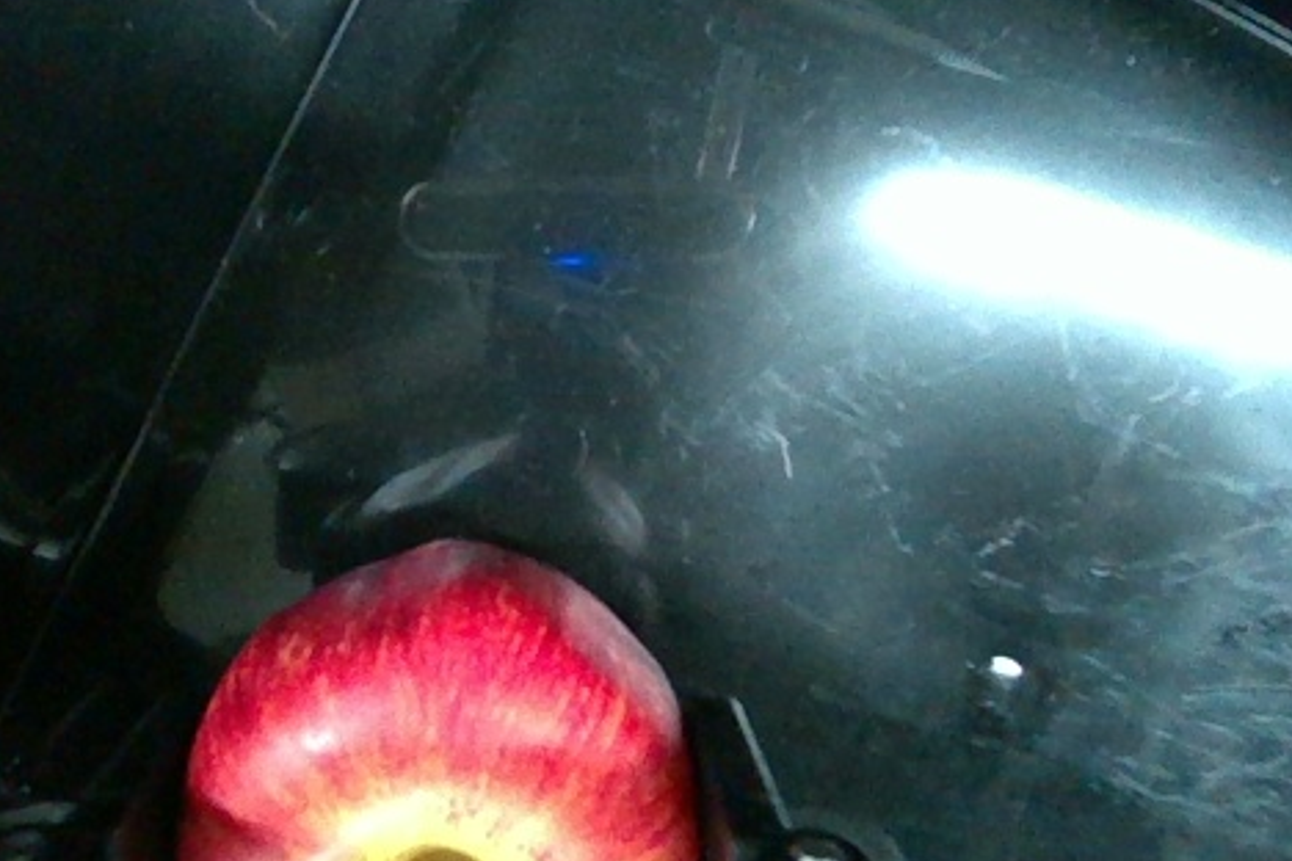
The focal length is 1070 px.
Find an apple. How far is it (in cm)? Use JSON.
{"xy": [440, 812], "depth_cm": 12.4}
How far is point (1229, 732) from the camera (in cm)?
17.6
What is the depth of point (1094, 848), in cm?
18.1
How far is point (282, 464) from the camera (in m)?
0.18
